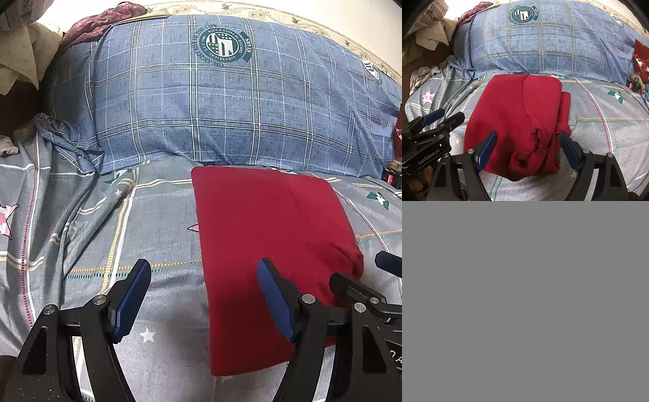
Looking through the camera, the bed near (602, 139) is about 15.1 cm away.
Comparing pixel (596, 49) and pixel (549, 155), the more distant object is pixel (596, 49).
Between pixel (459, 46) and pixel (582, 127), the one closer to the camera is pixel (582, 127).
In camera coordinates, pixel (535, 98) has a depth of 18.2 cm.
Looking at pixel (602, 62) and pixel (461, 119), the one further back is pixel (602, 62).
